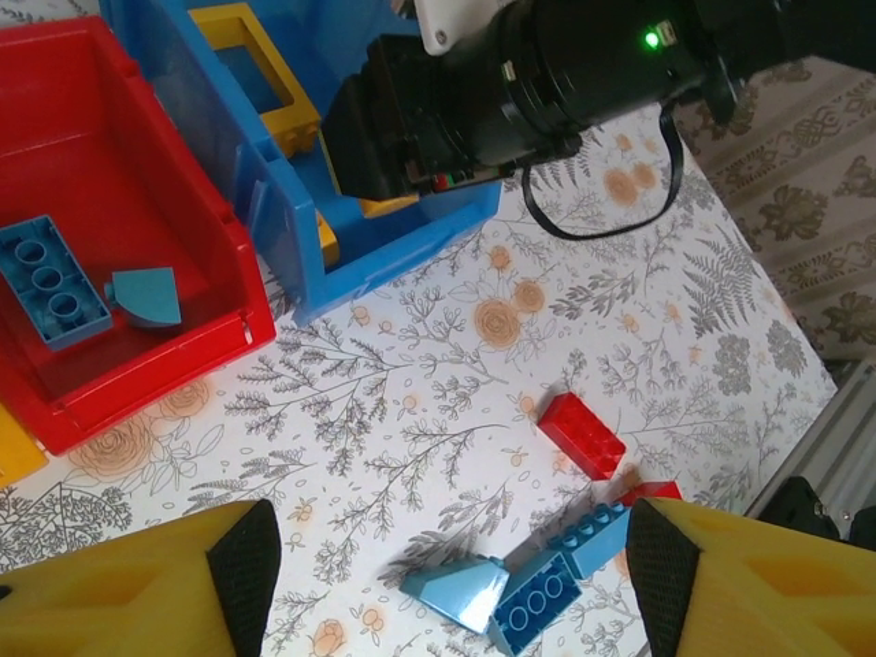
From the camera's view, which side of the gripper, left or right, is the same side the yellow lego at 229,26 is on?
=> left
Which sits closer to the frame's left border: the blue lego at 44,274 or the yellow lego at 229,26?
=> the blue lego
If the photo is trimmed a little at a time from the top, which of the blue lego at 44,274 or the yellow lego at 229,26 gets cut off first?
=> the yellow lego
If the left and right halves of the photo were swapped, would the blue lego at 44,274 end up in the left half?
=> no
